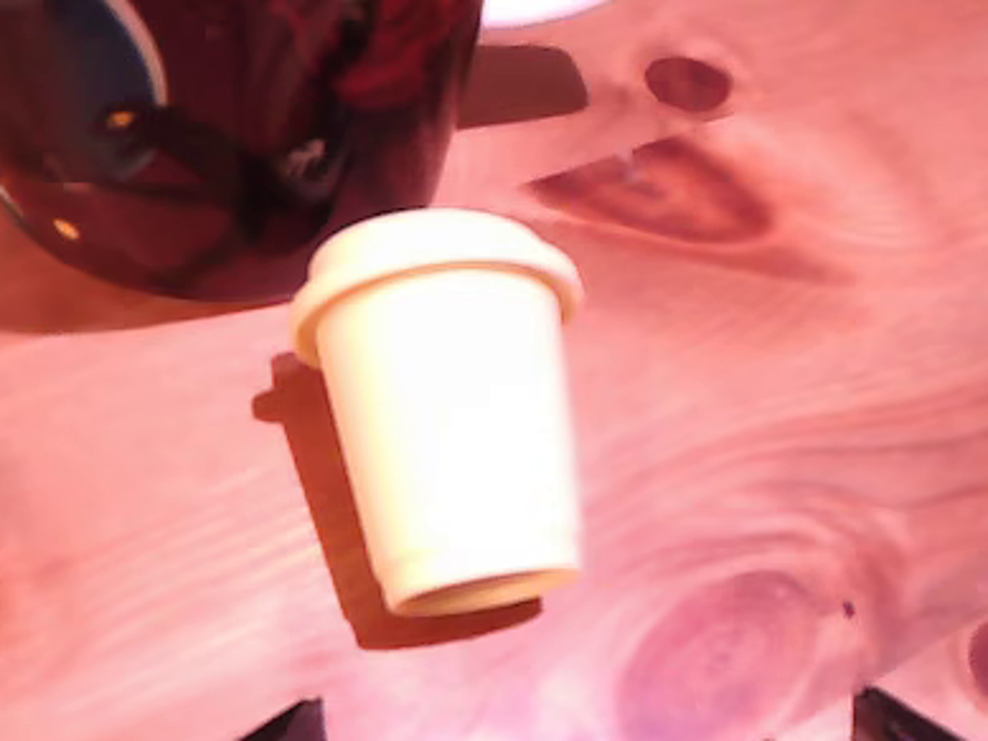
1. Determine the length of the cup at <425, 313>. Tell me briefly.
The longest side of the cup at <425, 313> is approximately 48 mm.
2. What does the cup at <425, 313> measure across? Tell me briefly.
A gripper closing on the cup at <425, 313> needs an opening of about 28 mm.
